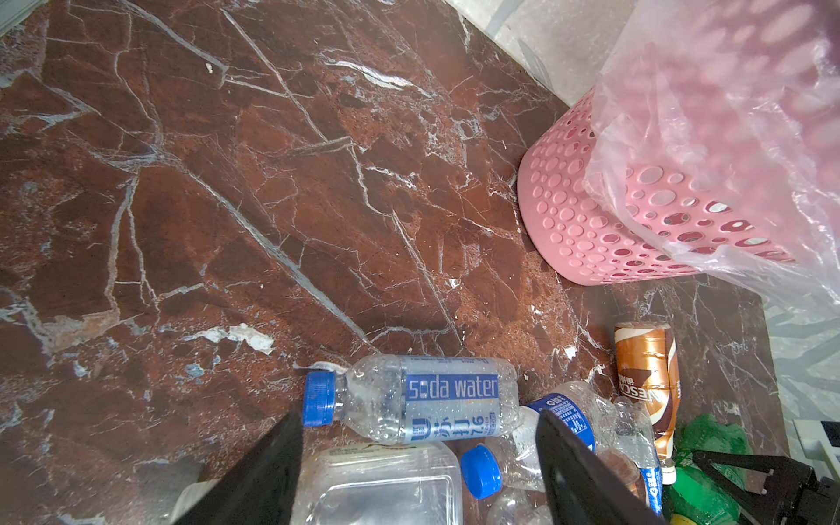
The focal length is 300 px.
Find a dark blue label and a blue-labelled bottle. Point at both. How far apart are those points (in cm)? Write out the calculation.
Dark blue label: at (427, 387), depth ~ 20.7 cm
Blue-labelled bottle: at (400, 398), depth ~ 19.8 cm
Offset in the image plane ~ 1.8 cm
Depth offset = 20.7 - 19.8 = 0.9 cm
Straight-line distance = sqrt(offset in the image plane**2 + depth offset**2) = sqrt(1.8**2 + 0.9**2) = 2.0 cm
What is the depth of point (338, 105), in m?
0.295
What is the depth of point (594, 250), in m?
0.306
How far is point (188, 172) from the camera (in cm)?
22.3
